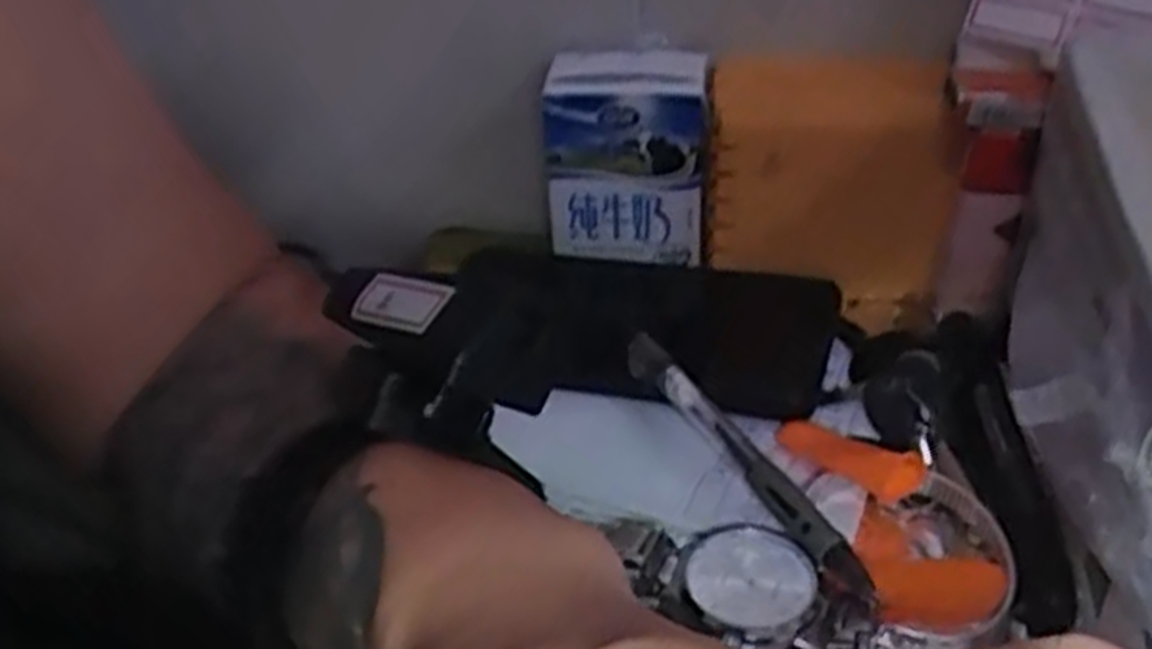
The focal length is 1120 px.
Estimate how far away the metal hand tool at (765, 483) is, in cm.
37.4
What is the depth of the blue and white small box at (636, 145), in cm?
48.1
